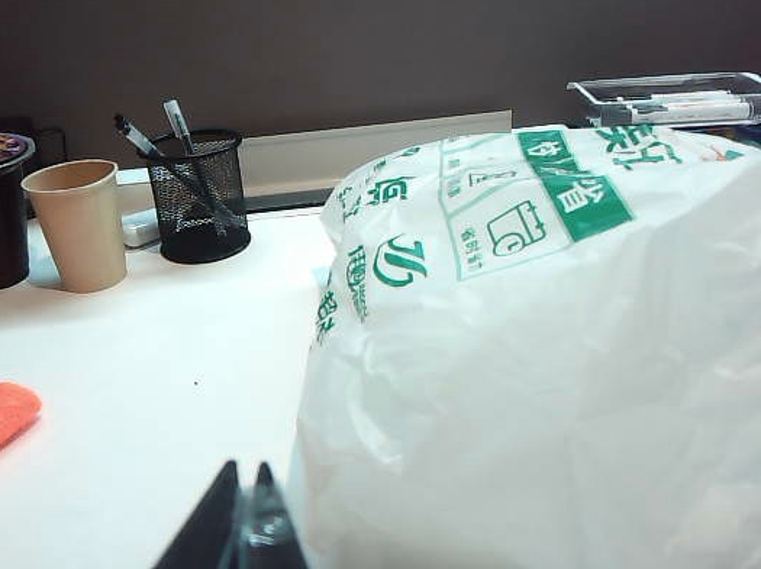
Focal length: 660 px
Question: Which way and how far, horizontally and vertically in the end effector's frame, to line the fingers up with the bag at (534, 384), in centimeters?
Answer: Right: 8.2 cm, down: 7.2 cm

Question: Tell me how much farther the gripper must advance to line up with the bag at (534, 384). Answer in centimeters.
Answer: 10.0 cm

